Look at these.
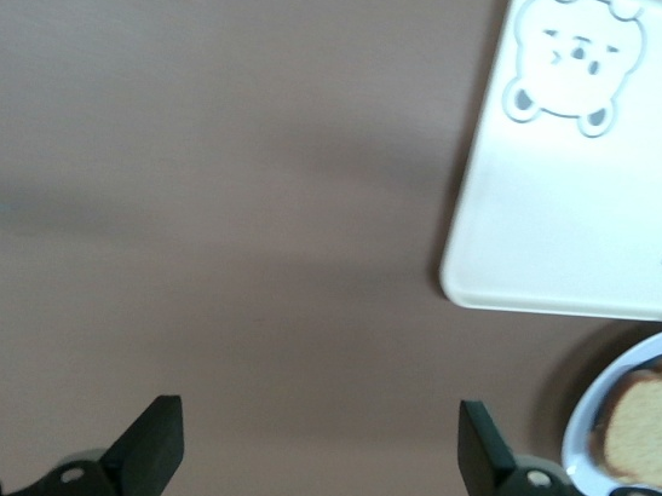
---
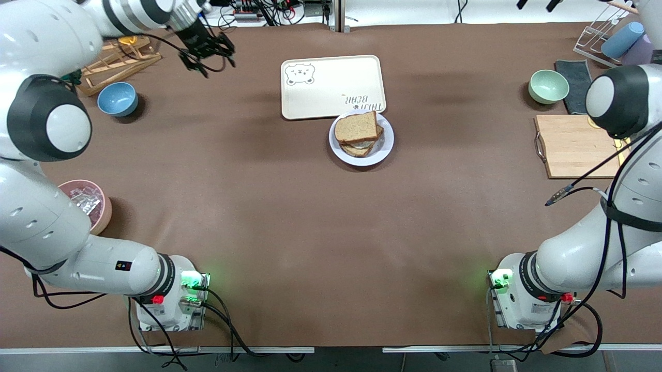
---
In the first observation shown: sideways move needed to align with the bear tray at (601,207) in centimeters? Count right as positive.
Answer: 22.6
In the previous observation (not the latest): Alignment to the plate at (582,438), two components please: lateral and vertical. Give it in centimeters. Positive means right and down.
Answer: 23.6, 14.9
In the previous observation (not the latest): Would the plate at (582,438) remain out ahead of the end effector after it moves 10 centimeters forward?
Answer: yes
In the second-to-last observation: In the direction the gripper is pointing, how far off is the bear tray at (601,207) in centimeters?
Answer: 24.7
